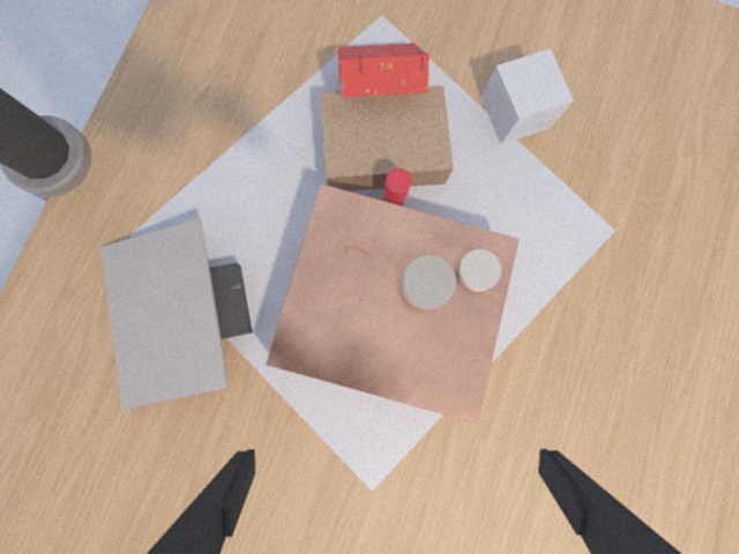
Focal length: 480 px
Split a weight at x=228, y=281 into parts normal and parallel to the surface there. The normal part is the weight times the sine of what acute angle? ~90°
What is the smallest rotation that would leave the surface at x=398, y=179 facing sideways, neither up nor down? ~90°
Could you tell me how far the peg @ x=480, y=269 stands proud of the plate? ~1.1 cm
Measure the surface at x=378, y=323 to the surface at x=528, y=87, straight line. ~30.1 cm
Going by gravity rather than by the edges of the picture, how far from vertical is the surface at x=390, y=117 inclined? ~90°
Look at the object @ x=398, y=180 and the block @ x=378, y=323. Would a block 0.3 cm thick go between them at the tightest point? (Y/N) Y
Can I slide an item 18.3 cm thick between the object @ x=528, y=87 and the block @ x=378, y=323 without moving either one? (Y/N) N
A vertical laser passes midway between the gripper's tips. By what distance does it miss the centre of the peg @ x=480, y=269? ~15.8 cm
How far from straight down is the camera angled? ~10°
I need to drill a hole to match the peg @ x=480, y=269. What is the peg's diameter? ~4.0 cm
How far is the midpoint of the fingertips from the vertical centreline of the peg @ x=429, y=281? ~11.5 cm
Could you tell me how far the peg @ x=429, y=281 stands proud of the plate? ~2.2 cm
